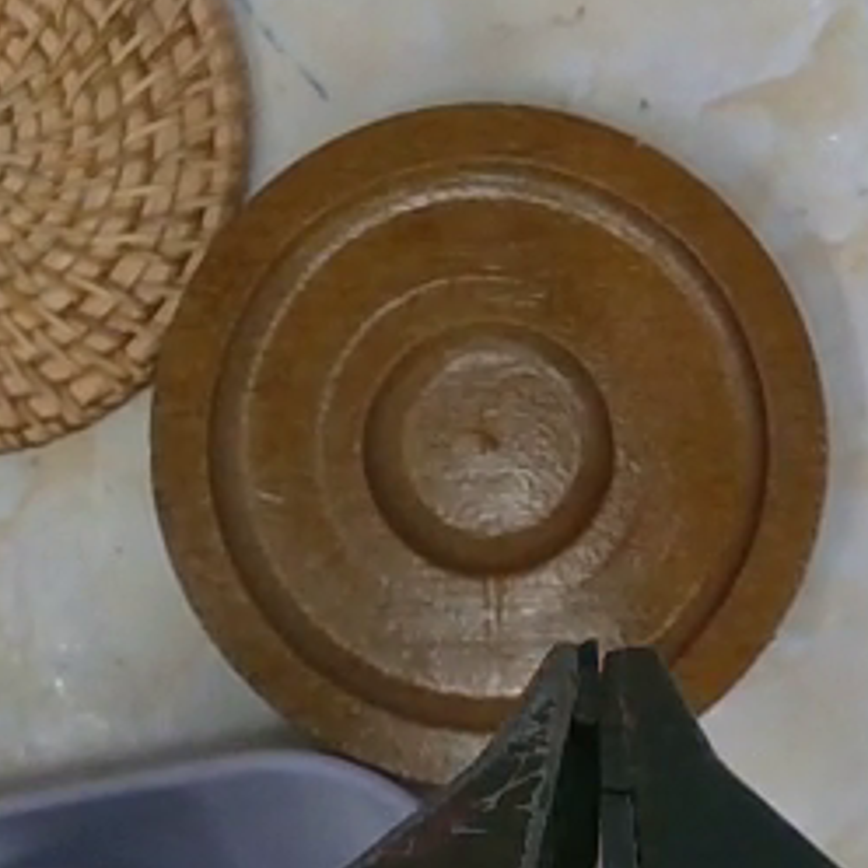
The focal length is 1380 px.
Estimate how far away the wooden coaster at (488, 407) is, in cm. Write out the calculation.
Actual size ≈ 10.8 cm
Edge pixels: (164, 518), (808, 340)
Size in the image = √((808 - 164)² + (518 - 340)²) = 668 px
Distance = focal length · actual size / size in the image = 1380 · 10.8 / 668 = 22.3 cm
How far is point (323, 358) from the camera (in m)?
0.221
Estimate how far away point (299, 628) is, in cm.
22.4
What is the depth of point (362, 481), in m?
0.223
